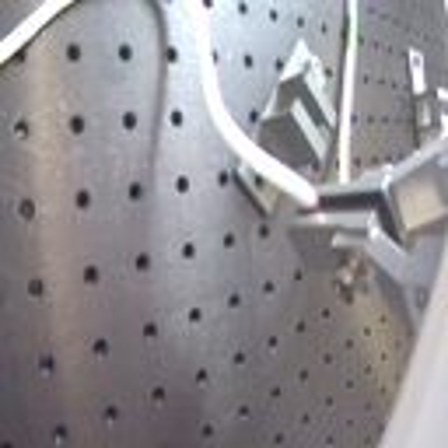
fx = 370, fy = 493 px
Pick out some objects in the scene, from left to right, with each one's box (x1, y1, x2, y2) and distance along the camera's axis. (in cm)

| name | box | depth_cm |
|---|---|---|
| gray metal bracket | [238, 38, 336, 214] | 18.4 |
| gray metal bracket | [410, 49, 448, 147] | 34.1 |

